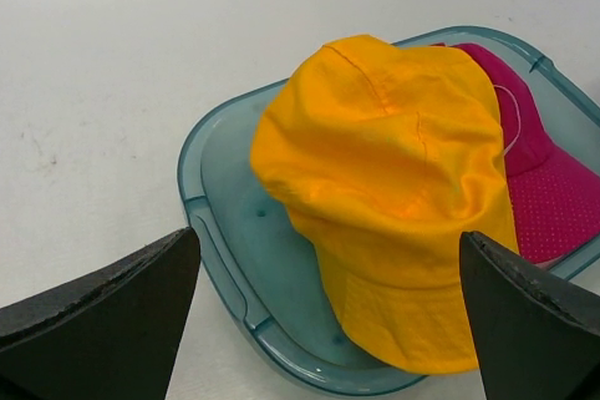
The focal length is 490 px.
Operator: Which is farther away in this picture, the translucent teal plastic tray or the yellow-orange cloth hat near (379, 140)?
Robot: translucent teal plastic tray
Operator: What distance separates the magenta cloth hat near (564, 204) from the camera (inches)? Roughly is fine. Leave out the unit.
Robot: 14
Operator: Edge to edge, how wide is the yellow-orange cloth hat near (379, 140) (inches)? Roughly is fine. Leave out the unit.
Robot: 5
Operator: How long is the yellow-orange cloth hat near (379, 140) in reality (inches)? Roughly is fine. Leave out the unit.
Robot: 8
